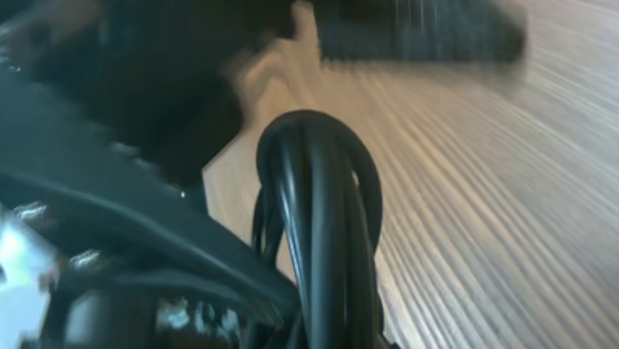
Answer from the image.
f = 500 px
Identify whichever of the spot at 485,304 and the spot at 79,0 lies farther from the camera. spot at 485,304
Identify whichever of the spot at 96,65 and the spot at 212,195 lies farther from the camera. spot at 212,195
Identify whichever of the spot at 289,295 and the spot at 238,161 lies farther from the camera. spot at 238,161
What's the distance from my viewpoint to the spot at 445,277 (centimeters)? 28.3
